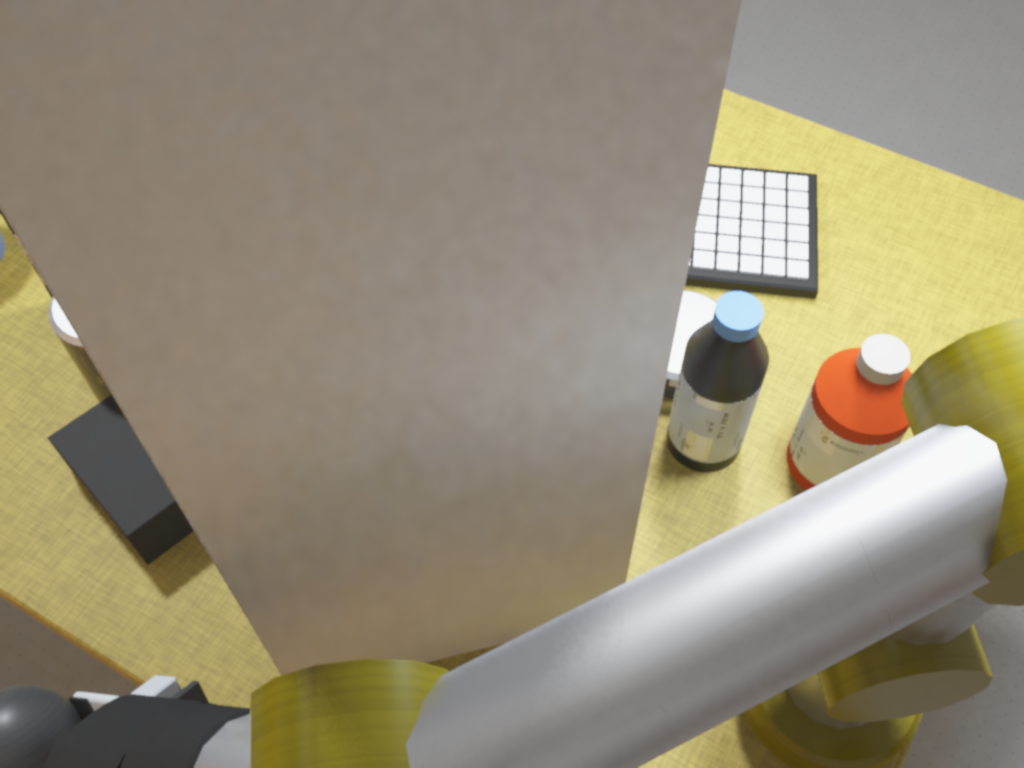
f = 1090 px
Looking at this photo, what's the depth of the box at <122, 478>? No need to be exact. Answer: 75 cm
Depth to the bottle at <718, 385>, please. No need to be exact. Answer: 71 cm
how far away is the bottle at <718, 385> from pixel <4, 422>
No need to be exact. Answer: 54 cm
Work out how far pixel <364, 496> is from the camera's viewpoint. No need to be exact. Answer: 51 cm
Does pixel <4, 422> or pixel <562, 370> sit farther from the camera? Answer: Pixel <4, 422>
